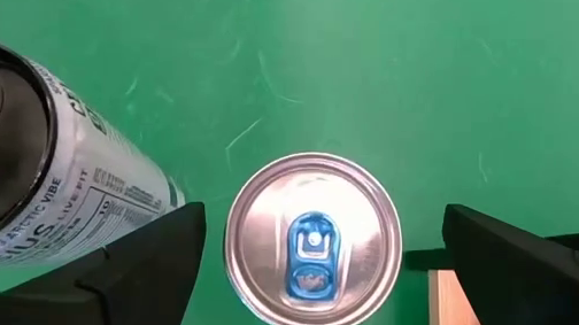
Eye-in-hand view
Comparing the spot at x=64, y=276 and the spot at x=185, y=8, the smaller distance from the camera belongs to the spot at x=64, y=276.
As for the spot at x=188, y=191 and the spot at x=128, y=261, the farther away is the spot at x=188, y=191.
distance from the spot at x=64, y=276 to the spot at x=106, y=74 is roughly 23.0 centimetres
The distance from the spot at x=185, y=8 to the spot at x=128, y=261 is 25.2 centimetres.
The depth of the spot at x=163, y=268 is 8.0 centimetres.
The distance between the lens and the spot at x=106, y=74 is 25.9 centimetres.
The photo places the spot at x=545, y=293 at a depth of 7.0 centimetres.
